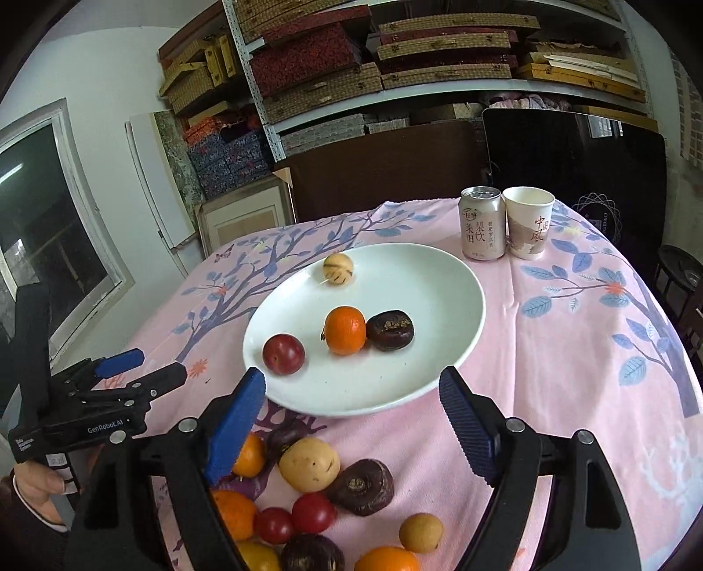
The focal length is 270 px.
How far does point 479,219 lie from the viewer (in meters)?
0.300

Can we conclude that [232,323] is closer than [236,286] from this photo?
Yes

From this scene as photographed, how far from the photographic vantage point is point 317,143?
42.09 inches

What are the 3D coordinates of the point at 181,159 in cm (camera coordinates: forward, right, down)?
(119.7, -101.3, -82.7)

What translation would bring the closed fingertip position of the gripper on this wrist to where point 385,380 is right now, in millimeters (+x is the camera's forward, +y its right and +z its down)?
(98, 27, 34)

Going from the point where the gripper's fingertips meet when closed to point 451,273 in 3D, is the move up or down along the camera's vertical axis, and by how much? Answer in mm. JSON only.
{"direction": "up", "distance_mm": 66}

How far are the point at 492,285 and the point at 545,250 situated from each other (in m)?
0.118

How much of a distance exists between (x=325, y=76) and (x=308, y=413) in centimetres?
118.0

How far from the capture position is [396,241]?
431mm

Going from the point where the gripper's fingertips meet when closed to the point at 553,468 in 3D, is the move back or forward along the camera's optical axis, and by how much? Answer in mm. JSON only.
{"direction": "back", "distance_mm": 73}

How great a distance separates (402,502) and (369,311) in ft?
0.682

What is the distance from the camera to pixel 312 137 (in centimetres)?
105.6

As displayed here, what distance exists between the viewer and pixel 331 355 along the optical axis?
0.269 meters

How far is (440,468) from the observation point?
157 millimetres

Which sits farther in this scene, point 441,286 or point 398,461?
point 441,286

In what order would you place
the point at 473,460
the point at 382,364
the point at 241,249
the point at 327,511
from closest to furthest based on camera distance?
1. the point at 473,460
2. the point at 327,511
3. the point at 382,364
4. the point at 241,249

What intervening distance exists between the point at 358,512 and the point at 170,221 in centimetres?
158.7

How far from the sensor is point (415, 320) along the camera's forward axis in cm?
27.9

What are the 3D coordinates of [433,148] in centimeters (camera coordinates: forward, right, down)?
(91.1, 31.5, -59.3)

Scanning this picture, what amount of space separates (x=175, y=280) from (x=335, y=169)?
40.95 inches

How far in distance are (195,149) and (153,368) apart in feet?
4.776

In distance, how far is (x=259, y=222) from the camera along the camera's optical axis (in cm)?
122.6

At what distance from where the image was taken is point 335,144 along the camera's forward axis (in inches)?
39.83

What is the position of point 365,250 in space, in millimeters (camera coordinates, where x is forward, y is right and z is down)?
(373, 17, -68)

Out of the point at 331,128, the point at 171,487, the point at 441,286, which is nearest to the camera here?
the point at 171,487

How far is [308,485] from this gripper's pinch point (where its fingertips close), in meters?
0.096

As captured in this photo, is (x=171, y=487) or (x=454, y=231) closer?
(x=171, y=487)
